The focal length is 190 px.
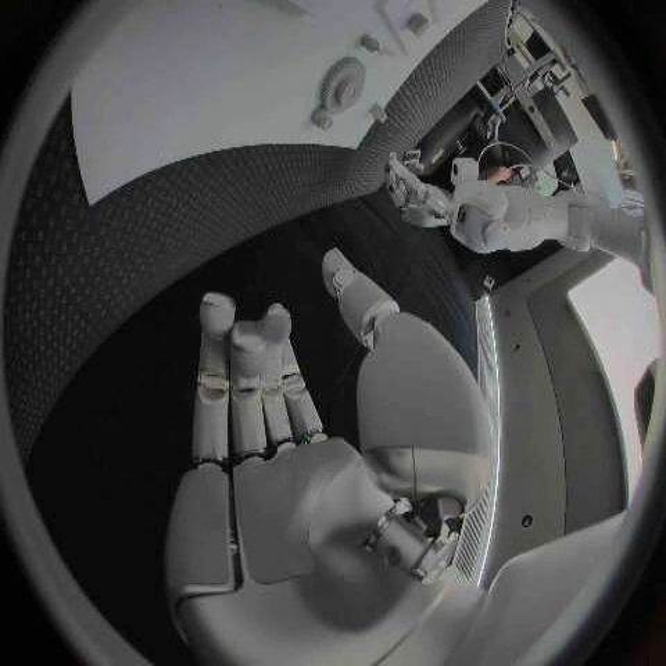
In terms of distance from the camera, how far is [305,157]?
23.0 cm

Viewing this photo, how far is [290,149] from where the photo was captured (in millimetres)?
193

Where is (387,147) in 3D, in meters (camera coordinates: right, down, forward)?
(0.160, -0.400, 0.396)

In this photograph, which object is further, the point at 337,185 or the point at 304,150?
the point at 337,185

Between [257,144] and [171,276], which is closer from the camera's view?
[257,144]

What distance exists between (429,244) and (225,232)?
2421mm

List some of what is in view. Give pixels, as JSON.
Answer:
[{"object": "board", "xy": [181, 113]}]

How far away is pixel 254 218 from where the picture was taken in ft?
0.854

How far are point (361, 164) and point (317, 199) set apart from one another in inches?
5.53

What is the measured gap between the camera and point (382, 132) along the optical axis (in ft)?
1.012

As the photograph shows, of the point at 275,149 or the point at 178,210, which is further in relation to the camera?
the point at 275,149

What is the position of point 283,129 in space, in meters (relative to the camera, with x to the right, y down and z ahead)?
(-0.049, -0.178, 0.156)

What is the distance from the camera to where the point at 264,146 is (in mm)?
160

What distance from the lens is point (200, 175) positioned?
0.127m

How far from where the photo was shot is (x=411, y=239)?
1779mm

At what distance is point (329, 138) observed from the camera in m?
0.221

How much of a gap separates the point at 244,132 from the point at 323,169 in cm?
20.6
